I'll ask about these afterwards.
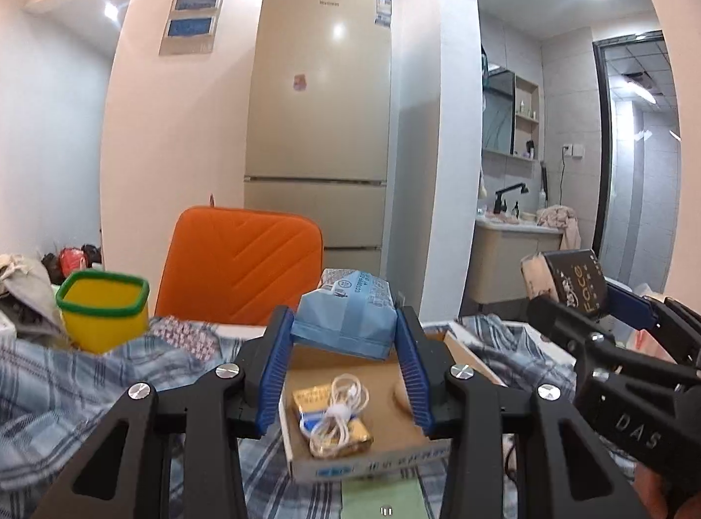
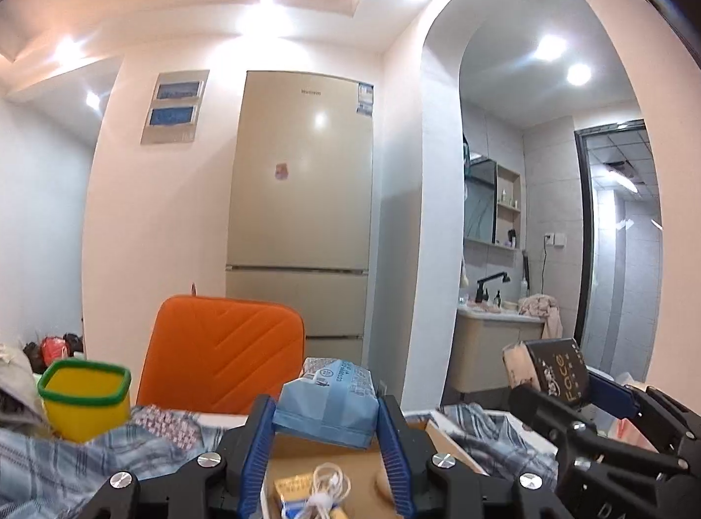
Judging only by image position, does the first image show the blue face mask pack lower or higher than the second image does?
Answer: higher
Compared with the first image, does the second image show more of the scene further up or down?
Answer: up
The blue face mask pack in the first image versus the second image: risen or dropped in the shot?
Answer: risen
